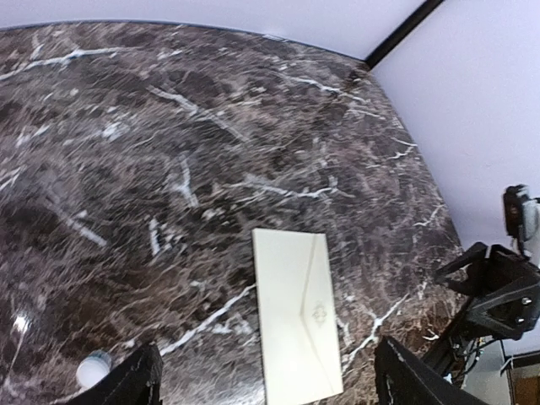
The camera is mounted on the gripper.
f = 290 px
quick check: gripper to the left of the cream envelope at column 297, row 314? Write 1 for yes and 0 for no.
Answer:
1
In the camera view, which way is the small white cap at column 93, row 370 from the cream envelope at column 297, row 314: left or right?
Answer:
Left
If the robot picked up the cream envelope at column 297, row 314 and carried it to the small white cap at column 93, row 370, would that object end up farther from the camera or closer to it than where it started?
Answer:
Closer
